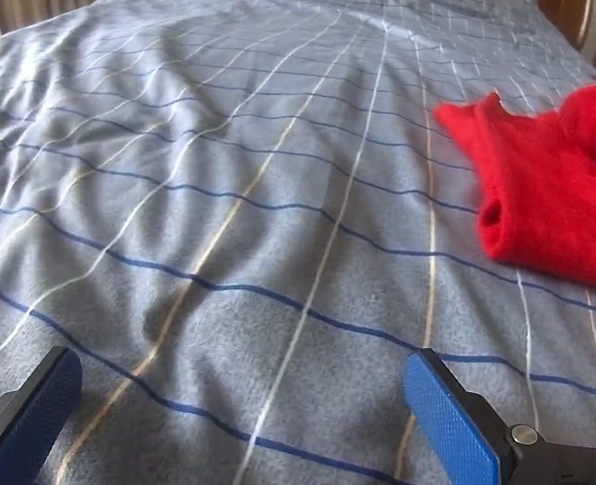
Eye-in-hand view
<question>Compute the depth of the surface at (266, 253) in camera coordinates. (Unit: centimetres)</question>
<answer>15.9</answer>
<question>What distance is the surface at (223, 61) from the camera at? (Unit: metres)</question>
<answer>0.355</answer>
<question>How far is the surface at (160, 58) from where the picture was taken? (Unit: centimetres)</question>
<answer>33.5</answer>
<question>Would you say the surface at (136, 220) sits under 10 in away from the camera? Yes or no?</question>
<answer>yes</answer>
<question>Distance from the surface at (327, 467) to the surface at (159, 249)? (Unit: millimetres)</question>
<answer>110</answer>
